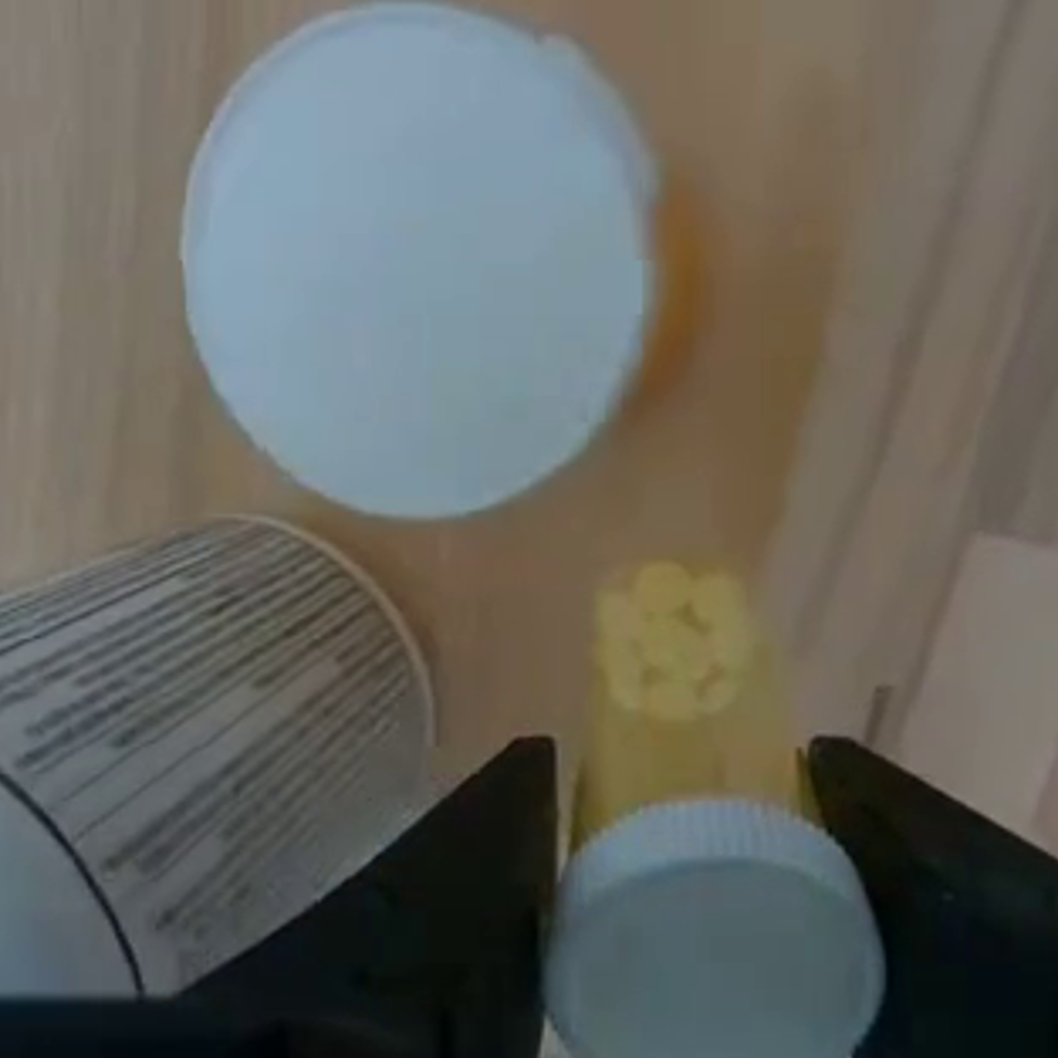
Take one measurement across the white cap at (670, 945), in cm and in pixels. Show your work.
Actual size ≈ 2.4 cm
Edge pixels: (554, 929), (882, 975)
Size in the image = √((882 − 554)² + (975 − 929)²) = 331 px
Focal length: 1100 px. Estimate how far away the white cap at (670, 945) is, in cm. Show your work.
Distance from the camera = focal length × actual size / size in the image = 1100 × 2.4 / 331 = 8.0 cm
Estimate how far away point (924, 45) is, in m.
0.265
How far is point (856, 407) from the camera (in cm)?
29.3
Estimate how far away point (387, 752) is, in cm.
16.1
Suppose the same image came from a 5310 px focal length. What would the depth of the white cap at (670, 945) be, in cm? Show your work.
Distance from the camera = focal length × actual size / size in the image = 5310 × 2.4 / 331 = 38.5 cm
